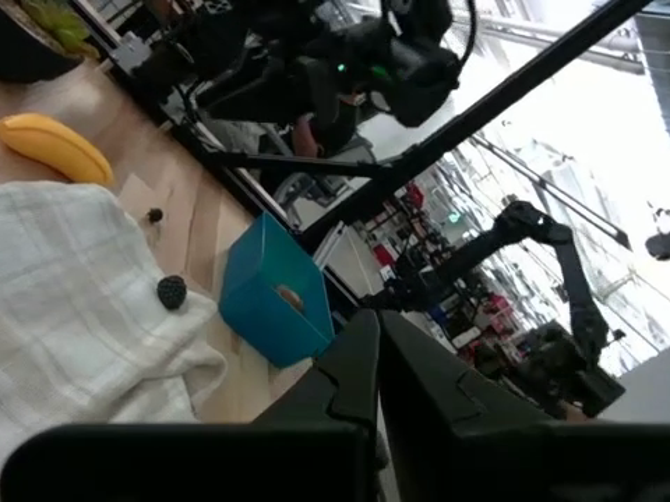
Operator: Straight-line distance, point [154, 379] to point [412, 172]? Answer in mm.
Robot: 605 mm
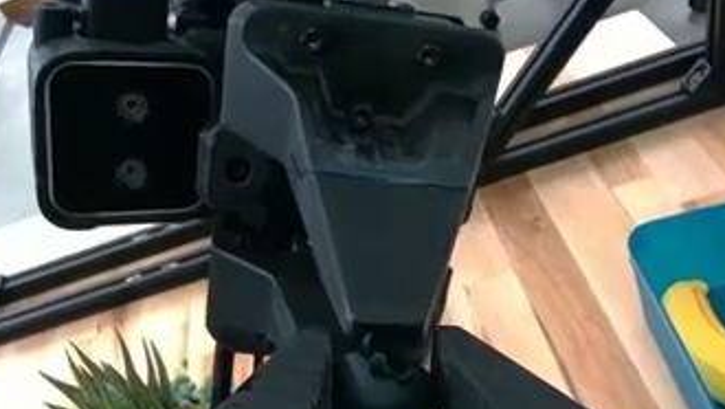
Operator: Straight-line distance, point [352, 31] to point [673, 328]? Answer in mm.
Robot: 324 mm
